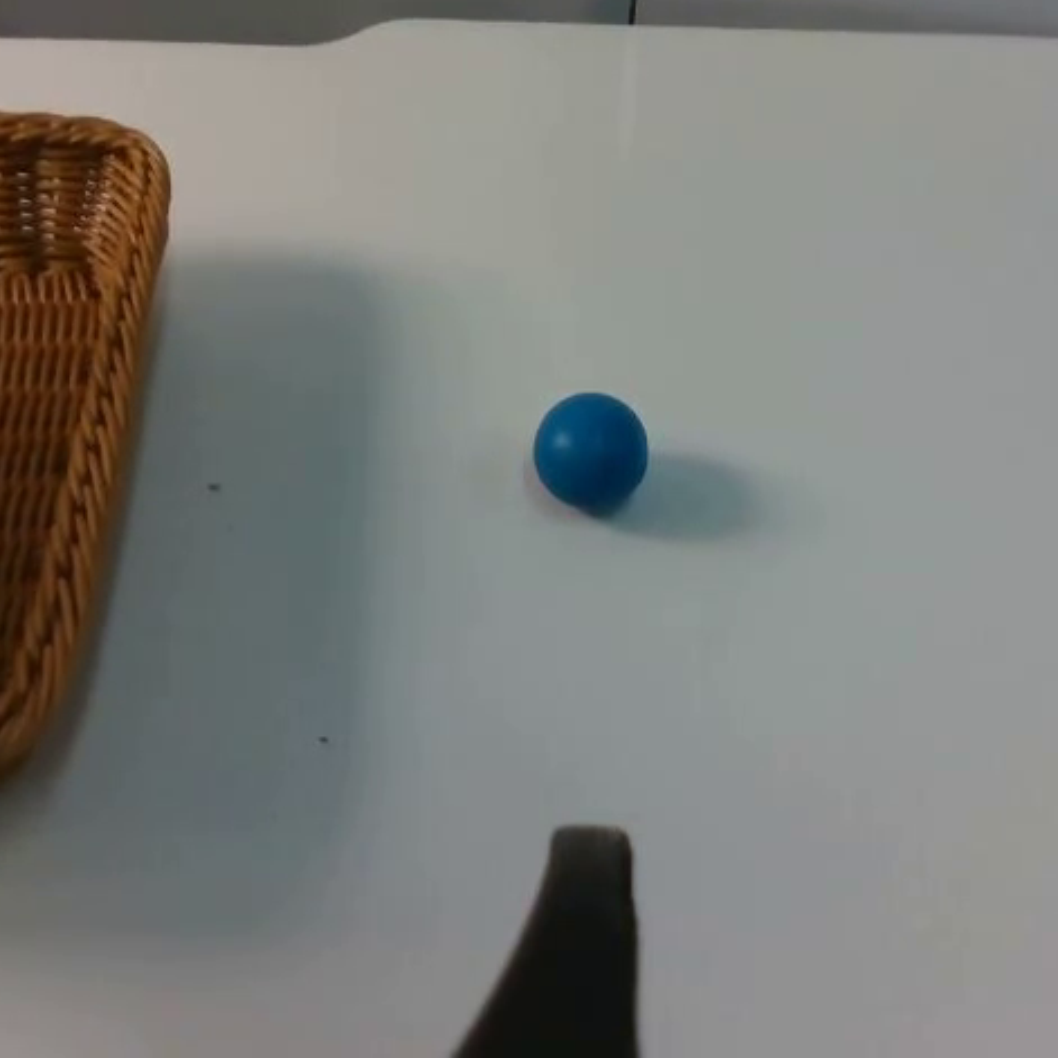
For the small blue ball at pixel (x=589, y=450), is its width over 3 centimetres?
Yep.
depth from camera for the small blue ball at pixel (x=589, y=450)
About 19.6 inches.
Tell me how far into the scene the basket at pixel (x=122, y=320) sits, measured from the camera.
Its depth is about 19.1 inches.
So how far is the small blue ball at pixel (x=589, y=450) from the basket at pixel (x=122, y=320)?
Roughly 6.8 inches in a straight line.
